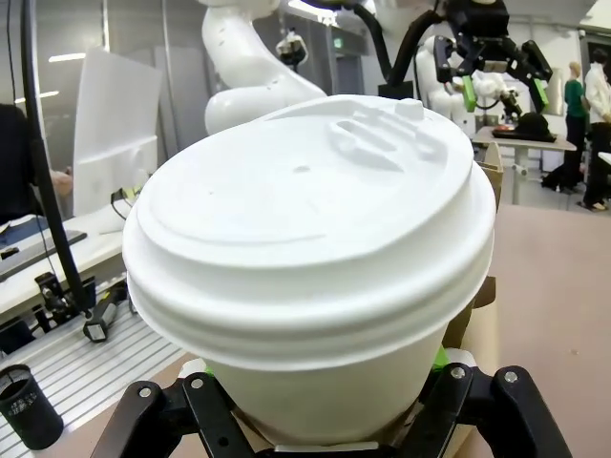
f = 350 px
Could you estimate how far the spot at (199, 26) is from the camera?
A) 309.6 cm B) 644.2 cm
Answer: A)
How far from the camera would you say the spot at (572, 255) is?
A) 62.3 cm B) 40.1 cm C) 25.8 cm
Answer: B)
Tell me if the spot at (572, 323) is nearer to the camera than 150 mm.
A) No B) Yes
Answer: A)
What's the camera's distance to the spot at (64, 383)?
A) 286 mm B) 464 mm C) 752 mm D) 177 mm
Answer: B)
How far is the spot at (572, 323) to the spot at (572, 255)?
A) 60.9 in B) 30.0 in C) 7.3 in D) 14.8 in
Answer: C)
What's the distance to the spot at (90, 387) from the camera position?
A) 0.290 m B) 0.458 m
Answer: B)
